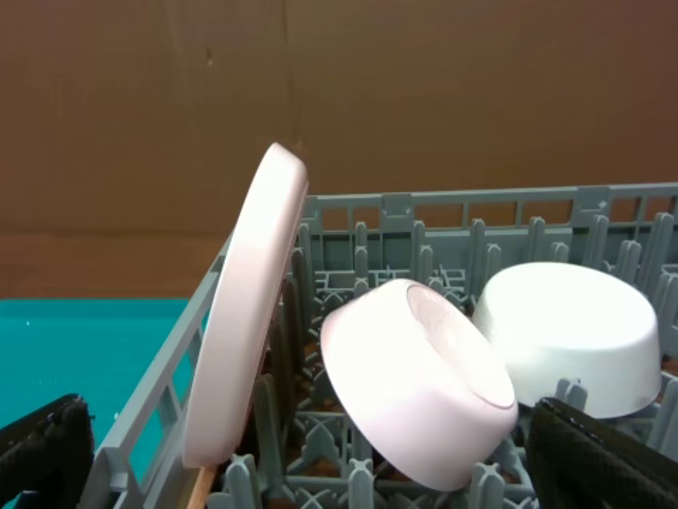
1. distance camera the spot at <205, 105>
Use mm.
574 mm.
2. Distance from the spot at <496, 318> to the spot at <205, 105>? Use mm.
456 mm.
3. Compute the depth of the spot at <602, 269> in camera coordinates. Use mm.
464 mm.
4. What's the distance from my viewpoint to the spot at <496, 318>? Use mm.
283 mm.
